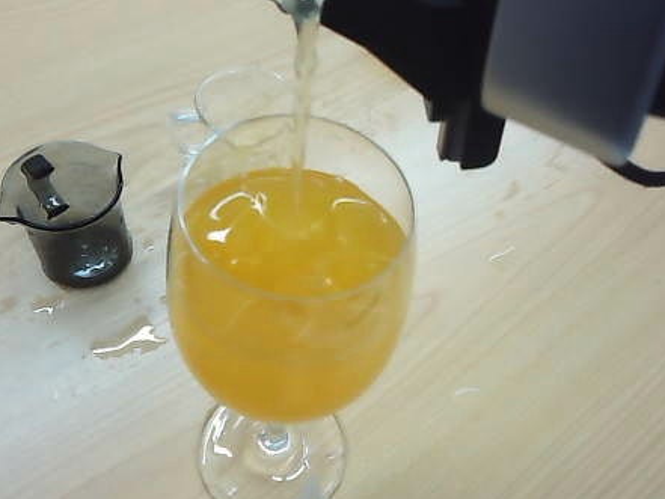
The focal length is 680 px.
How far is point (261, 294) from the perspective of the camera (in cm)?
16.6

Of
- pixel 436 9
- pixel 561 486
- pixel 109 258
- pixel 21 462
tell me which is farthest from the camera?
pixel 109 258

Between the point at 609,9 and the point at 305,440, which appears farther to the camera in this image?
the point at 305,440

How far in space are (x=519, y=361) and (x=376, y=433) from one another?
97 mm

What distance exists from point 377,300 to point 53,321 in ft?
0.83

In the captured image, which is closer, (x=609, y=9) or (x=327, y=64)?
(x=609, y=9)

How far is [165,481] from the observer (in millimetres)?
330

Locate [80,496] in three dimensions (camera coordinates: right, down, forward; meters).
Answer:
(-0.121, 0.119, 0.321)

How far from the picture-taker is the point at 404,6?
16.2cm

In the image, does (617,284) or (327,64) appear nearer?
(617,284)

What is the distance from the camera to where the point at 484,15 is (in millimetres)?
167

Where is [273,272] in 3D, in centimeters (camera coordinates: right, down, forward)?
(-1.6, 0.6, 18.4)

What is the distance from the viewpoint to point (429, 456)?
352 millimetres

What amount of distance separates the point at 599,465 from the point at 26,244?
0.34 metres

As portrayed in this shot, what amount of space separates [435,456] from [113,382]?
17.3 centimetres

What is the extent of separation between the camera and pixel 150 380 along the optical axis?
14.17 inches

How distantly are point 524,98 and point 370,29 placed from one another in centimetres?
7.9

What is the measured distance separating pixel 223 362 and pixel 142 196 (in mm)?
265

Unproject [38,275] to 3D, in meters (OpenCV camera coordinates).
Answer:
(-0.168, 0.015, 0.390)

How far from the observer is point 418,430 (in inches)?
14.17

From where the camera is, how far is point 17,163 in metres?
0.37

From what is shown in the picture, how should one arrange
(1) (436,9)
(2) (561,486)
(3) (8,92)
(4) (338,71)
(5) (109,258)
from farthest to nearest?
1. (4) (338,71)
2. (3) (8,92)
3. (5) (109,258)
4. (2) (561,486)
5. (1) (436,9)

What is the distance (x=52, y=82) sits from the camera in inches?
18.86
